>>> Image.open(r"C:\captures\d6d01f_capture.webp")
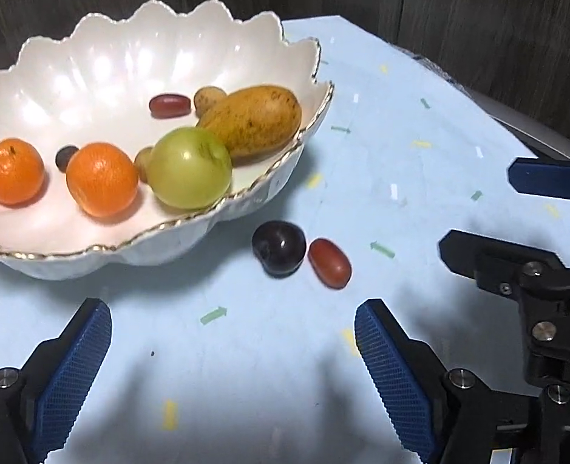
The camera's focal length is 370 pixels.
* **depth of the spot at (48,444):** 0.06m
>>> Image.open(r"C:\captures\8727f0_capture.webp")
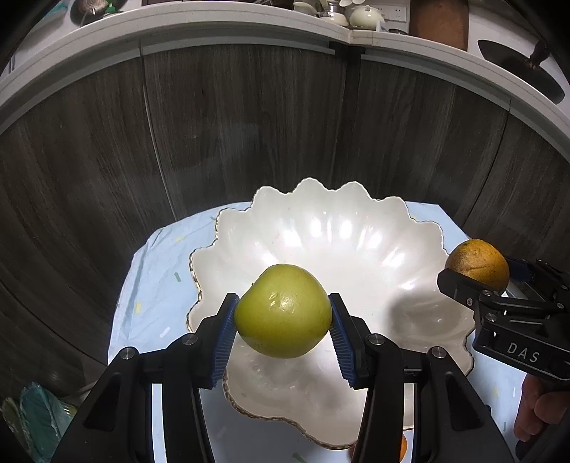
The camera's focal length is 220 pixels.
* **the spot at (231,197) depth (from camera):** 0.42m
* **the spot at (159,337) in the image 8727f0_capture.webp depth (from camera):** 0.18m
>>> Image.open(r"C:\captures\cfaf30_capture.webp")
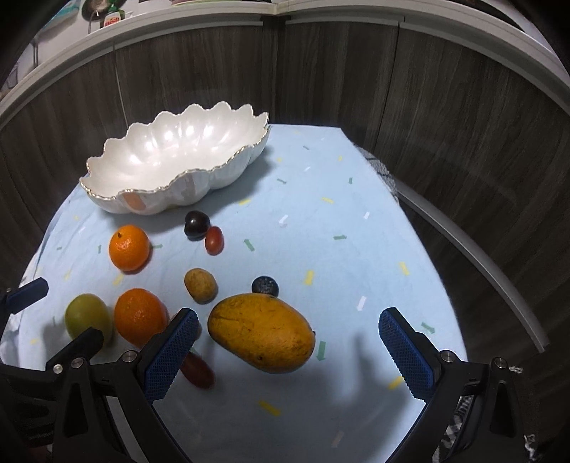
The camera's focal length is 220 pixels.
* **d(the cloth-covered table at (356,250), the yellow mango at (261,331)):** 0.12m
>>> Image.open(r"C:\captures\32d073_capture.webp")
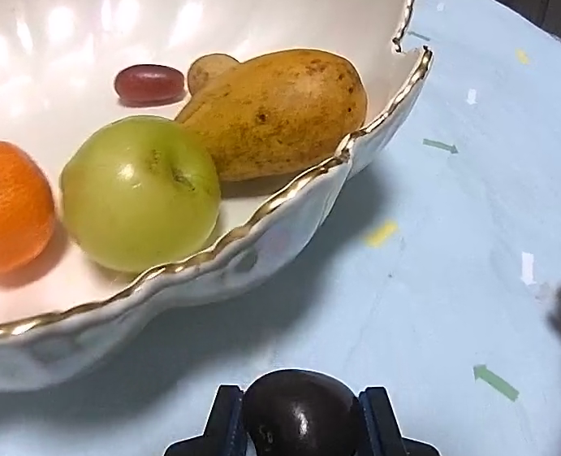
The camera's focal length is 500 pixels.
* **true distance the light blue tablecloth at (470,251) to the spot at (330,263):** 0.05m
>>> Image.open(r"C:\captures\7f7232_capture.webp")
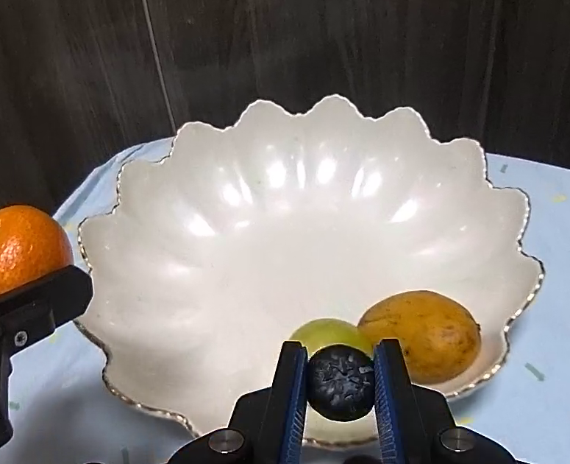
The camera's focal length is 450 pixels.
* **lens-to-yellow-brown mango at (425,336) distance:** 0.21m
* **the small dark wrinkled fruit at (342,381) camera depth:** 0.11m
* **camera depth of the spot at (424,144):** 0.32m
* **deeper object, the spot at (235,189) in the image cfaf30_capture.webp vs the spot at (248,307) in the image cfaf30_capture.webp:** The spot at (235,189) in the image cfaf30_capture.webp
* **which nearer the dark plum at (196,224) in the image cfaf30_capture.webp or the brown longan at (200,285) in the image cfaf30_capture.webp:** The brown longan
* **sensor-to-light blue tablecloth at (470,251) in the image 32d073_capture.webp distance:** 0.17m
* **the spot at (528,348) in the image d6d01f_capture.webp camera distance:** 0.08m
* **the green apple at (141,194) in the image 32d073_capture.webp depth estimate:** 0.13m
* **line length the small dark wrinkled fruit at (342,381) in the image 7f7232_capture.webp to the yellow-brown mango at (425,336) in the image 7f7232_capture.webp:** 0.12m
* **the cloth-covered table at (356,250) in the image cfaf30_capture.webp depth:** 0.20m
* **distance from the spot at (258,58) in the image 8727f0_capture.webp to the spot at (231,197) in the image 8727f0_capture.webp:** 0.27m
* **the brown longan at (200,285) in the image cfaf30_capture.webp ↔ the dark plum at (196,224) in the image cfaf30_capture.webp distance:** 0.07m
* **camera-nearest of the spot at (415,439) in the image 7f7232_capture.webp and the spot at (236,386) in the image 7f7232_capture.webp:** The spot at (415,439) in the image 7f7232_capture.webp
